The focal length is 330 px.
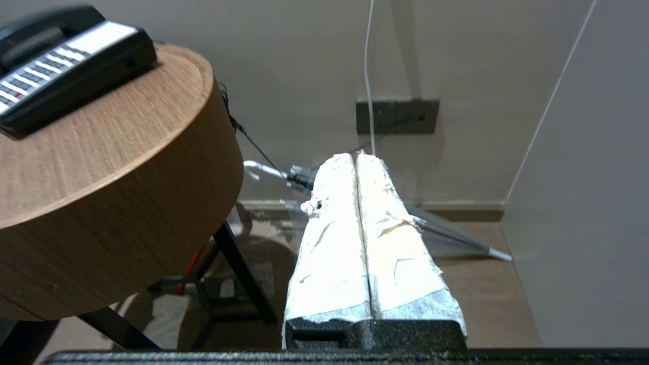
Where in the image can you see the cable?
[366,76]

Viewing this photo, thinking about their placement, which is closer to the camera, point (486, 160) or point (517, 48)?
point (517, 48)

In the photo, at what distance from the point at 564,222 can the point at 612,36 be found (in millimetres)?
323

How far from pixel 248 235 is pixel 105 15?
632mm

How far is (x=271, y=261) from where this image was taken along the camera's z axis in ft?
2.991

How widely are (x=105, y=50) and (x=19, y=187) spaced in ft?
0.674

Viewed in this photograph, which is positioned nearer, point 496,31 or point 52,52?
point 52,52

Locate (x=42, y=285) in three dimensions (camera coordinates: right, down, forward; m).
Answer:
(-0.286, 0.100, 0.327)

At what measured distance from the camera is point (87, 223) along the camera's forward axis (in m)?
0.304

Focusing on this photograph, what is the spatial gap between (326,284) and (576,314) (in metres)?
0.720

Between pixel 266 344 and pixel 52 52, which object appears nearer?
pixel 52 52

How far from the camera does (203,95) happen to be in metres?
0.400

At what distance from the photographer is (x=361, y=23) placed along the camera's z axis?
1.874ft

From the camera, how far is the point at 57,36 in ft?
1.470

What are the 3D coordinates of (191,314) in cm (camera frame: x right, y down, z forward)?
(-33.5, 32.2, 81.5)

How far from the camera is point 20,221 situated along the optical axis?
274 millimetres

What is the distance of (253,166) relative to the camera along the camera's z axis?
2.646ft

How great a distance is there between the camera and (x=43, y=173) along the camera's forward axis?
12.94 inches
